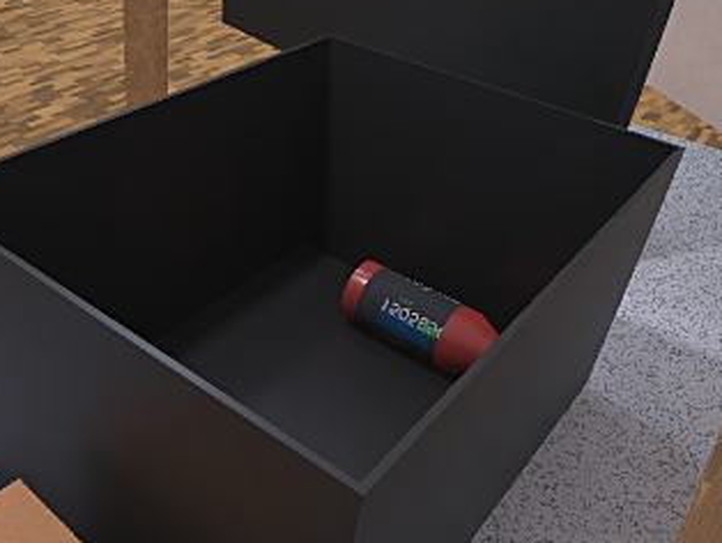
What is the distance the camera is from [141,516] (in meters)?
0.40

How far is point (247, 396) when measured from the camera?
616 mm

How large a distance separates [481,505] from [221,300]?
1.009 ft

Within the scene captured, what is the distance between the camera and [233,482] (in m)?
0.33

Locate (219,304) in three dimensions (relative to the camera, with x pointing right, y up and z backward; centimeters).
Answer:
(-13.0, -3.1, -70.6)

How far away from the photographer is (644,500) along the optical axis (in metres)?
0.60

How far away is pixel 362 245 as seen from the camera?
0.77 meters

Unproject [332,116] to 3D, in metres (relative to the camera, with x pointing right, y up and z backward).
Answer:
(-0.028, 0.142, -0.722)

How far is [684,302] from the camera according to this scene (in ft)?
2.71

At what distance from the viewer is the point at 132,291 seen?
1.959 feet

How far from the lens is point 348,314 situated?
69.4 centimetres
